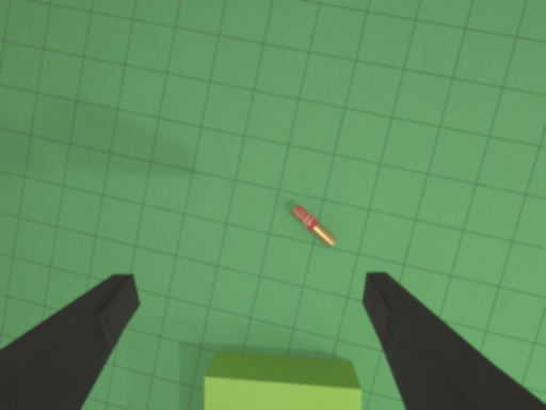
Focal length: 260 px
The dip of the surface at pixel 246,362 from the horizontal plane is 90°.
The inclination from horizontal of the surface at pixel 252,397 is 0°.
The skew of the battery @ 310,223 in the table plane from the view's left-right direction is 42°.
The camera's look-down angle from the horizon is 84°.
